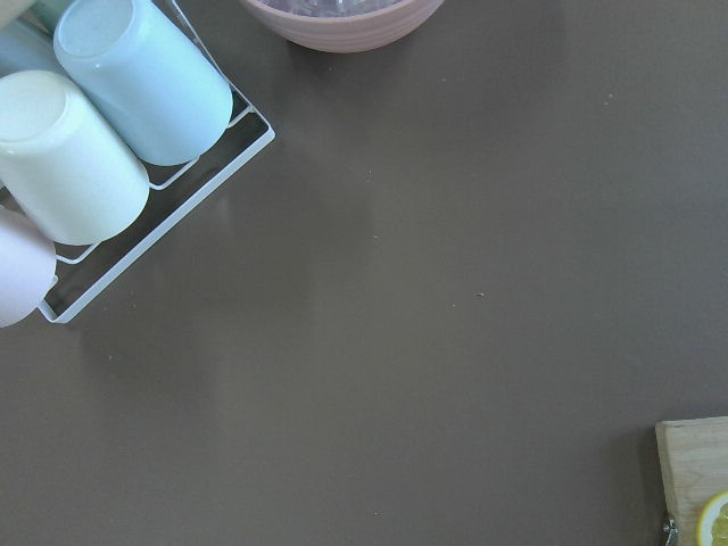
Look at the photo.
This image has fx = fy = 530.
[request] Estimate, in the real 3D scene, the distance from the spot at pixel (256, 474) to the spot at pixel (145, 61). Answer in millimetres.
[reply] about 282 millimetres
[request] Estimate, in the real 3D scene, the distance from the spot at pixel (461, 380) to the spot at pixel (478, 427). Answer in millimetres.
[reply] about 35 millimetres
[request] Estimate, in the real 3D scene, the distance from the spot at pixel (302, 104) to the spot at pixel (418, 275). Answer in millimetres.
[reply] about 169 millimetres
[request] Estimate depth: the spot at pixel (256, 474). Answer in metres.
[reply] about 0.386 metres
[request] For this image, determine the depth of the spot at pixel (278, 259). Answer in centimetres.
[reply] about 41.0 centimetres
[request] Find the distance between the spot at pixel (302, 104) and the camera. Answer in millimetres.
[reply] about 429 millimetres
